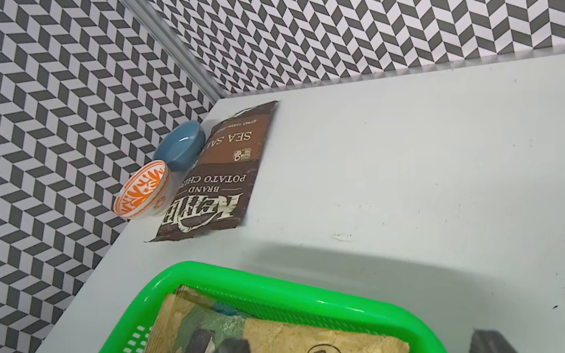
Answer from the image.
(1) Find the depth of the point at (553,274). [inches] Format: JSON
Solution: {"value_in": 11.7}
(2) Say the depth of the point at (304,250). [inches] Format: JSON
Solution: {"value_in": 18.6}
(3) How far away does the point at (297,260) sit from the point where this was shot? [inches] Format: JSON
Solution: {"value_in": 18.5}
